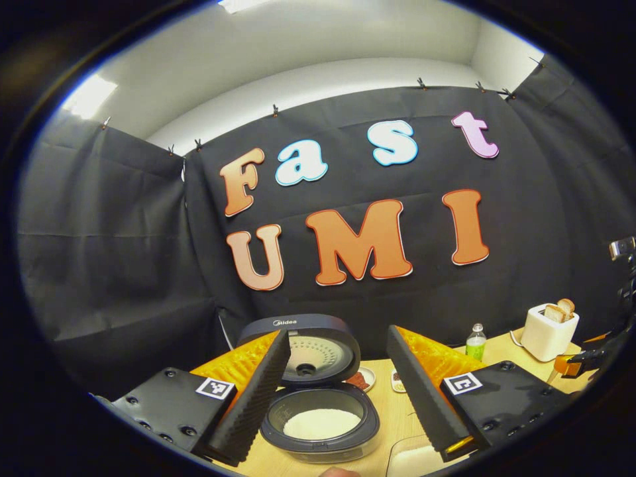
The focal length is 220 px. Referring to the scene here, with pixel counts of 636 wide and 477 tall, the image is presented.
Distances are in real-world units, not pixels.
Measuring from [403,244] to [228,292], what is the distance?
0.900m

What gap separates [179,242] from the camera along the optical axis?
944 millimetres

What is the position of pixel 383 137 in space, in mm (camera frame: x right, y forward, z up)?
(259, 738, 467)

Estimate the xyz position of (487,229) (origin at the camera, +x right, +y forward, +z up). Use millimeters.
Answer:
(604, 578, 40)

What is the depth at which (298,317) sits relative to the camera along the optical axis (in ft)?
1.050

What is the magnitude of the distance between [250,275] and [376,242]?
59.8 centimetres

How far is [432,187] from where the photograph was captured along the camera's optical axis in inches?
26.24

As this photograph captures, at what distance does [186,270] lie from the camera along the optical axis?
925mm

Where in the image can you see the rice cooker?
(319, 424)

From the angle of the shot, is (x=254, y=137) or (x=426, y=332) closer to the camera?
(x=426, y=332)

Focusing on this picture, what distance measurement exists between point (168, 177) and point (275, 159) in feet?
2.264

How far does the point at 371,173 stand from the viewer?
2.470ft

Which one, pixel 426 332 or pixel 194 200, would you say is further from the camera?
pixel 194 200

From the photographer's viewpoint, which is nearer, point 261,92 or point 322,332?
point 322,332

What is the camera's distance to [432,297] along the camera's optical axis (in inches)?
25.55

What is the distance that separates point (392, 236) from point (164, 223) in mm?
1061

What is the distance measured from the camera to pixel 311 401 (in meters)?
0.337

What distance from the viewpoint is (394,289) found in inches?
27.66
